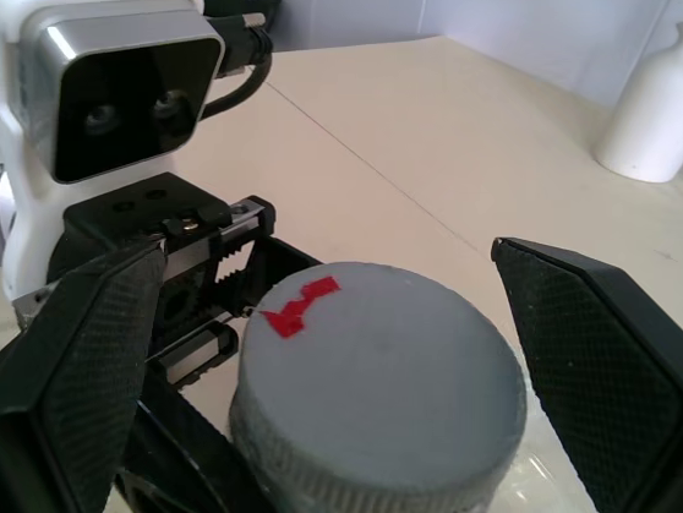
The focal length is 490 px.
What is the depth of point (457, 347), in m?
0.09
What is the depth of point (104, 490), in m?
0.07
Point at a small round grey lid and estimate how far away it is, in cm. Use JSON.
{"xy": [389, 403], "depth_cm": 7.5}
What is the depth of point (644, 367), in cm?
6.0
